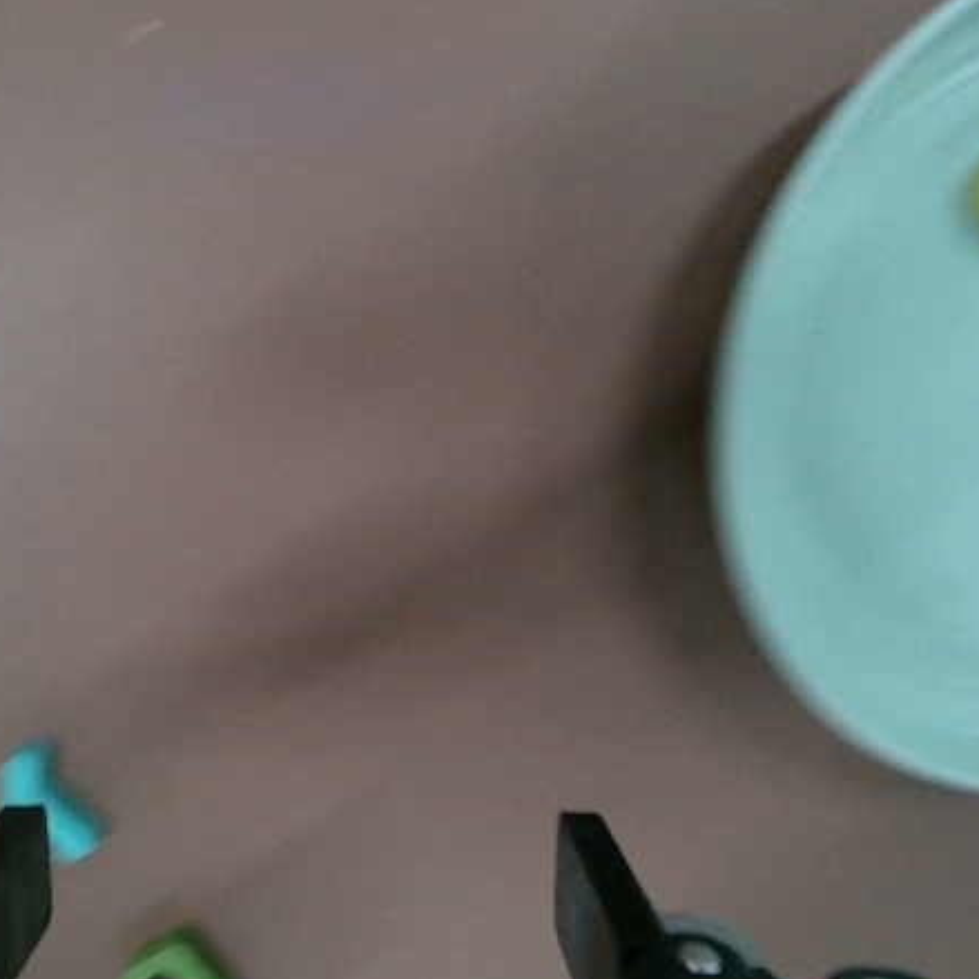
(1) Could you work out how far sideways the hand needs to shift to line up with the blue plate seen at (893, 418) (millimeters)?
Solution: right 141mm
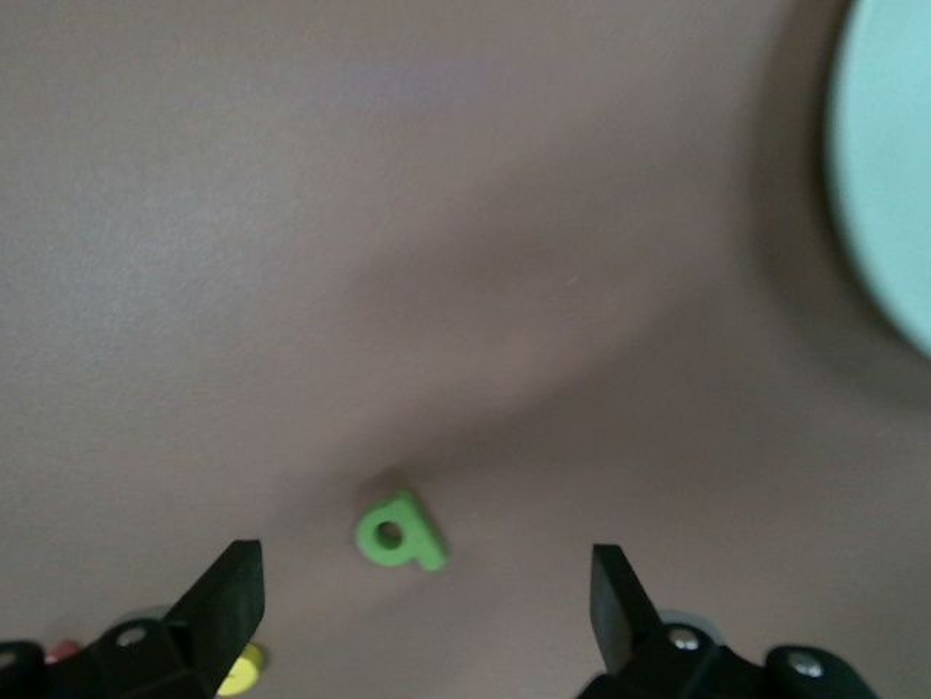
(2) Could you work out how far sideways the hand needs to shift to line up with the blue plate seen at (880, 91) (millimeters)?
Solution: right 147mm
